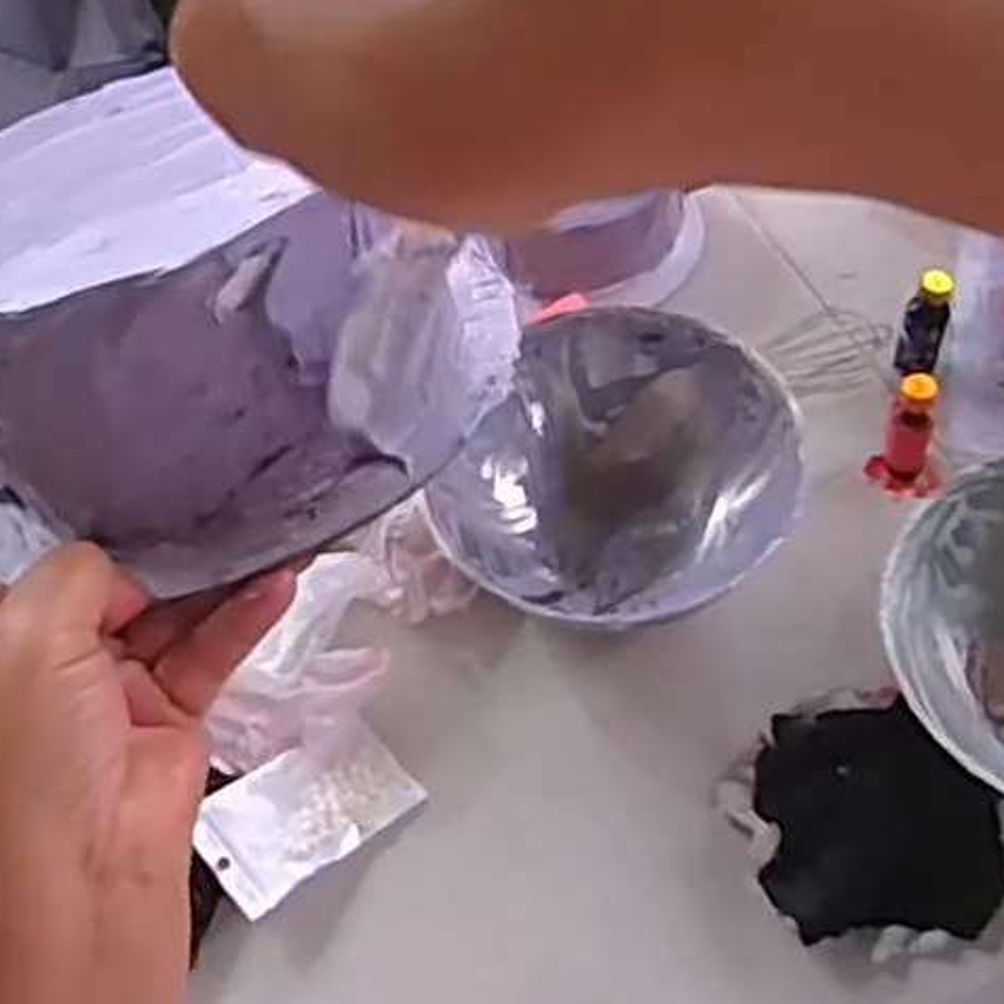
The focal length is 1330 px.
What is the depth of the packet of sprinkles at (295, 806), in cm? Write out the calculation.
Opposite edges: (213, 872), (389, 749)
Physical size ≈ 13.0 cm
Size in the image = √((389 - 213)² + (872 - 749)²) = 215 px
Depth = focal length × physical size / size in the image = 1330 × 13.0 / 215 = 80.4 cm
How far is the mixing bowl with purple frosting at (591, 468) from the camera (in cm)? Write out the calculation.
Opposite edges: (425, 487), (802, 487)
Physical size ≈ 25.3 cm
Size in the image = 802 - 425 = 377 px
Depth = focal length × physical size / size in the image = 1330 × 25.3 / 377 = 89.3 cm
